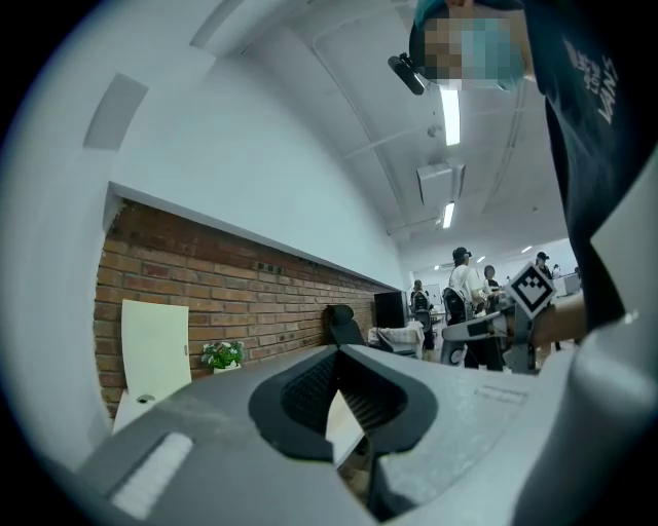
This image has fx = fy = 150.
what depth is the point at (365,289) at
approximately 81.0 in
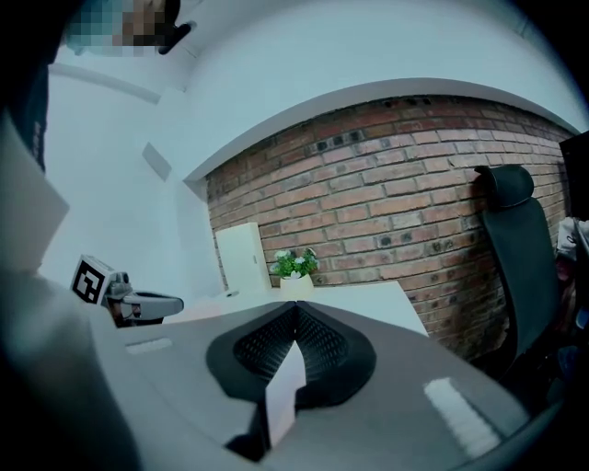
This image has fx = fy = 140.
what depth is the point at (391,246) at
approximately 17.2 in
